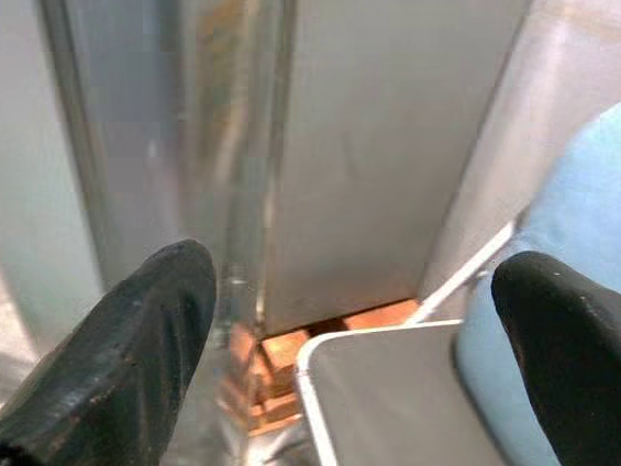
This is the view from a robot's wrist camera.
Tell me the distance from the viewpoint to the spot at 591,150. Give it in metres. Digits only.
0.514
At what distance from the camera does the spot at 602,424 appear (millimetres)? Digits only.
67
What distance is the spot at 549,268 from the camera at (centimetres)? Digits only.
8.7
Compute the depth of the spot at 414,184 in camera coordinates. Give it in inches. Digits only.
32.6
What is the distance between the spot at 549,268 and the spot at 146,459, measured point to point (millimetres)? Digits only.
80
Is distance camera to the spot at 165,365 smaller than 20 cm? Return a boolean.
true
